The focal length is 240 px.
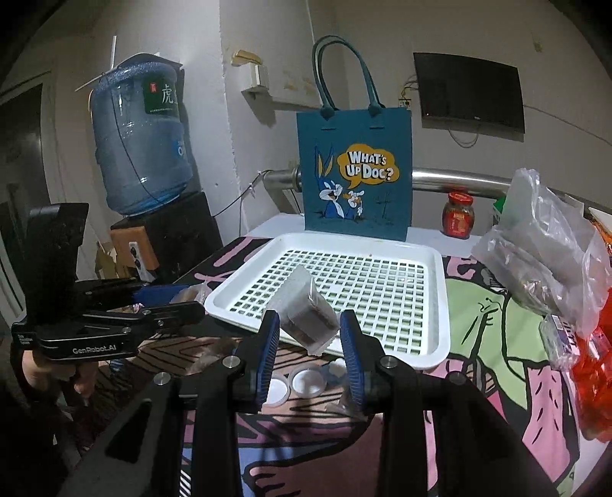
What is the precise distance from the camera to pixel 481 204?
1.263 metres

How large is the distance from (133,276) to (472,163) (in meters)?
1.876

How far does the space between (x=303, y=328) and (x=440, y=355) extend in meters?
0.163

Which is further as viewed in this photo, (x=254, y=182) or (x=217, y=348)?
(x=254, y=182)

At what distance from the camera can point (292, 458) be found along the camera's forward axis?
0.149 m

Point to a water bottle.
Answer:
(141, 145)

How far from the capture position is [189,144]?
589 millimetres

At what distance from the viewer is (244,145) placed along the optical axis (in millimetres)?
583

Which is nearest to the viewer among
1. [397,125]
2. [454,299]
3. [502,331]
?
[502,331]

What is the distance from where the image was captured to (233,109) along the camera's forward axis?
0.515 meters

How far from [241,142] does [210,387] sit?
0.638 metres

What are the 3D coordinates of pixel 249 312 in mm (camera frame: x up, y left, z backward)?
(-79, 83, -320)

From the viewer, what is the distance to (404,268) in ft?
1.231

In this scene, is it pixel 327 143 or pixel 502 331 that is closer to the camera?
pixel 502 331

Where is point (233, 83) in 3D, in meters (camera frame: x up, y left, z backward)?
(0.466, 0.200, -0.486)

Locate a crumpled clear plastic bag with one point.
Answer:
(542, 249)

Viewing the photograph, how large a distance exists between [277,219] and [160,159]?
1.239ft

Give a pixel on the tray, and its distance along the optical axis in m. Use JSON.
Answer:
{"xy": [344, 241], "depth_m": 0.440}

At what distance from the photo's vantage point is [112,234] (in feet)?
1.587

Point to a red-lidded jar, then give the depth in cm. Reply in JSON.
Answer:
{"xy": [458, 215], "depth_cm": 45.2}

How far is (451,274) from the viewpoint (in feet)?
1.163
